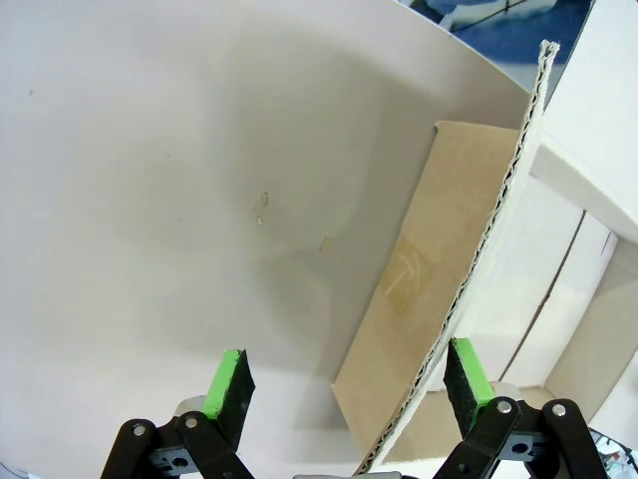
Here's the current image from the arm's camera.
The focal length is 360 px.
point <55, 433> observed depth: 23.2 cm
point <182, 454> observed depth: 8.9 cm
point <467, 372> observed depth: 11.3 cm
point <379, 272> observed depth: 25.5 cm
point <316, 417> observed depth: 29.1 cm
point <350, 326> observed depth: 26.5 cm
